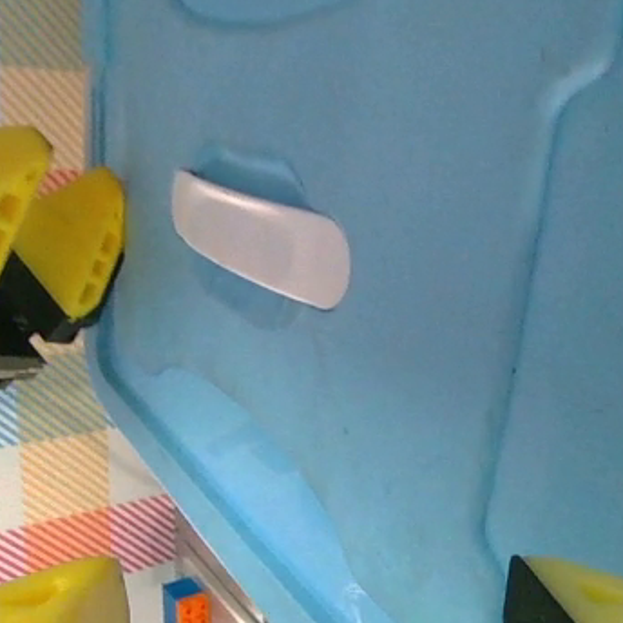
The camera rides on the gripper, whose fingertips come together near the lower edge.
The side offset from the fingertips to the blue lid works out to 4.4 centimetres to the right.
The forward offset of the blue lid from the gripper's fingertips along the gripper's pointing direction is 5.0 centimetres.
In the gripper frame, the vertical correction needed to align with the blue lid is 5.1 centimetres up.
